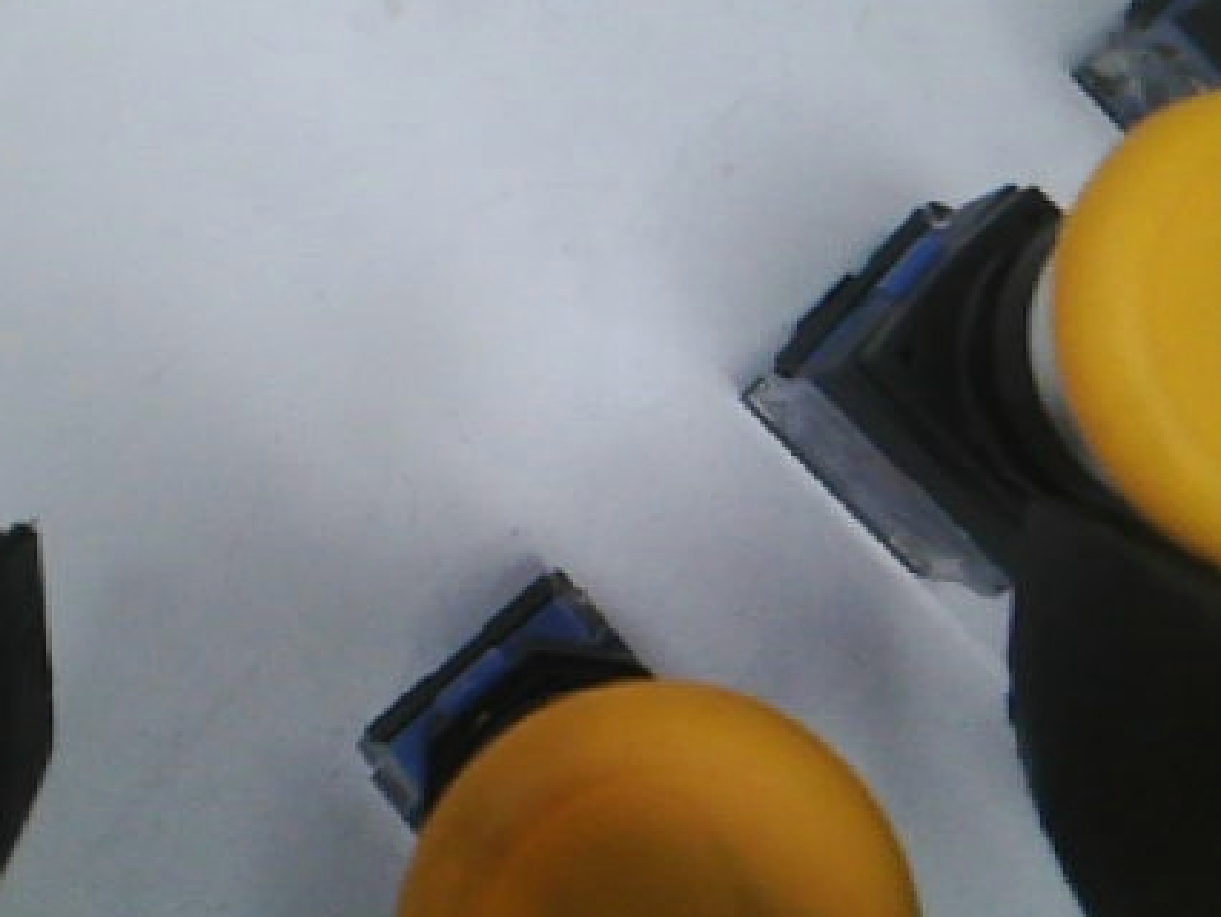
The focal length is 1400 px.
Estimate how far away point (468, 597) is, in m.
0.17
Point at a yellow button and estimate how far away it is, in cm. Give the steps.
Position in the image: (657, 866)
Endpoints: (417, 859), (904, 859)
Apparent span = 904 - 417 = 487 px
Real span ~ 3.5 cm
Distance = focal length * real span / apparent span = 1400 * 3.5 / 487 = 10.1 cm
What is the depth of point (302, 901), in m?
0.17
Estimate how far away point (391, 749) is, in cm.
15.0
